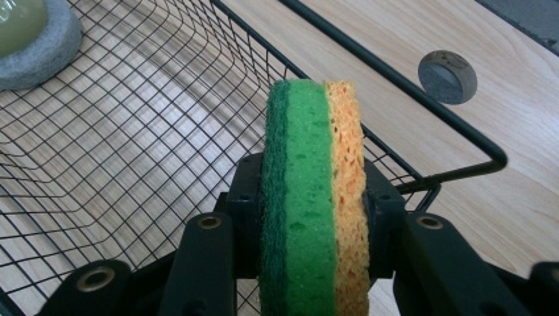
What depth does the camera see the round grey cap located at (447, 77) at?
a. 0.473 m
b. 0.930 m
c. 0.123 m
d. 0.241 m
d
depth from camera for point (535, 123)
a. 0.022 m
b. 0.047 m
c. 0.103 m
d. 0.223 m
d
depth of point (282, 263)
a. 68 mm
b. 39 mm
a
